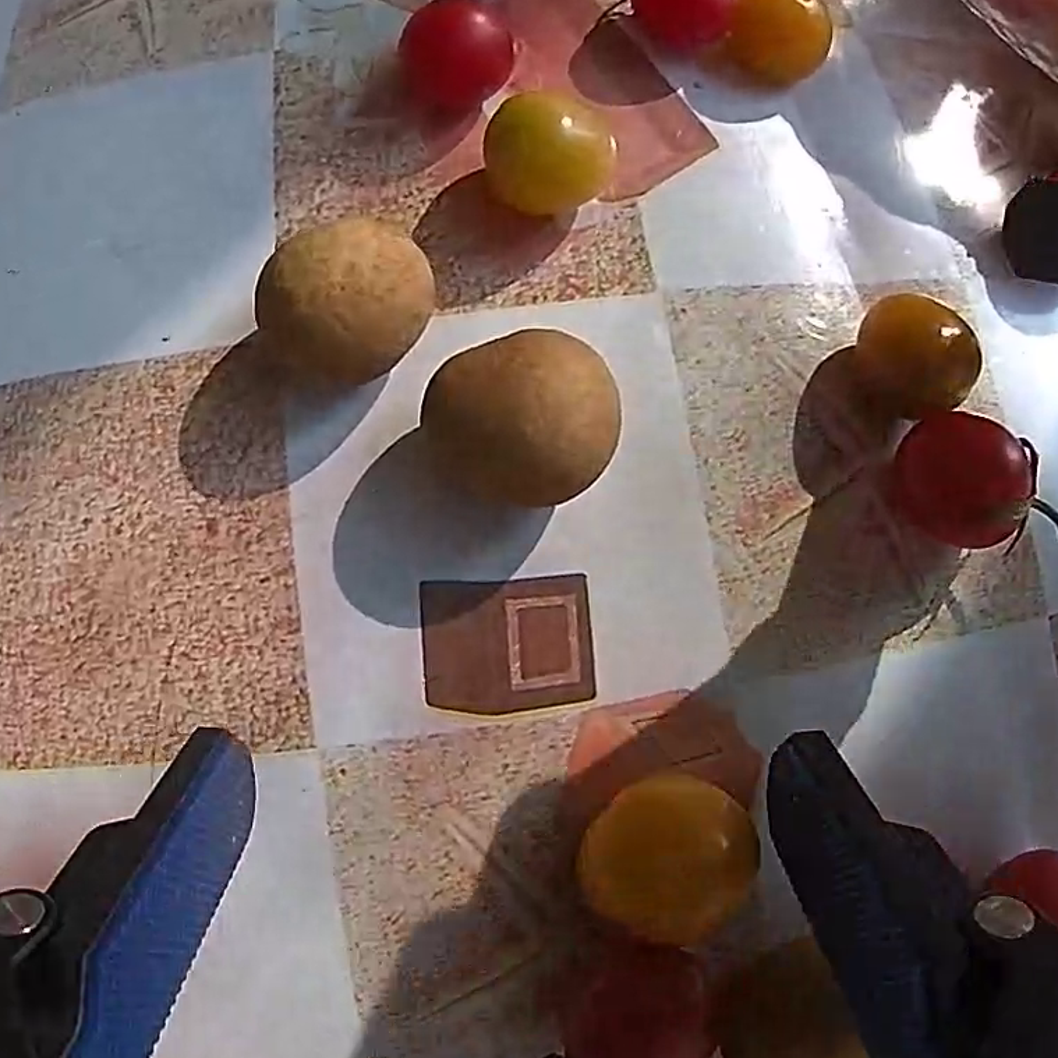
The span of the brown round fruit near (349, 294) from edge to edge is 2.4 cm.
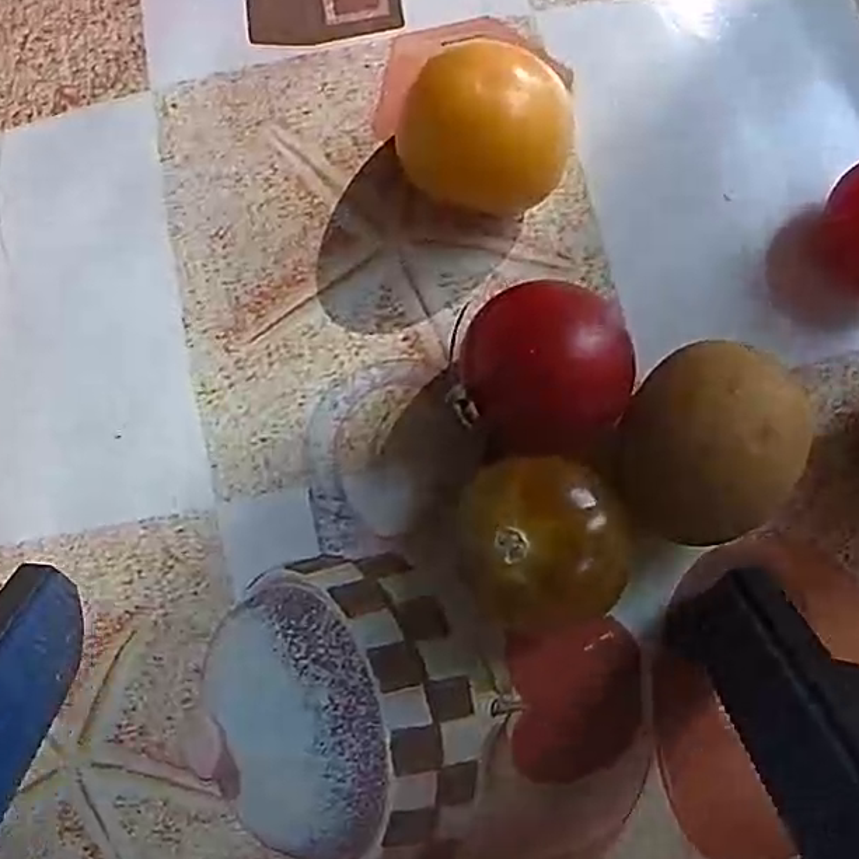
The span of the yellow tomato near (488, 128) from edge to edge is 2.3 cm.
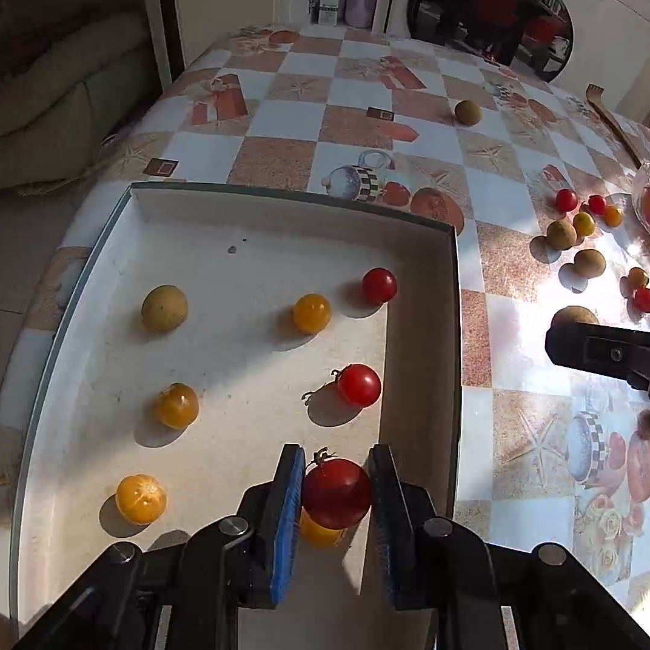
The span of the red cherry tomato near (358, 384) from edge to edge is 2.0 cm.
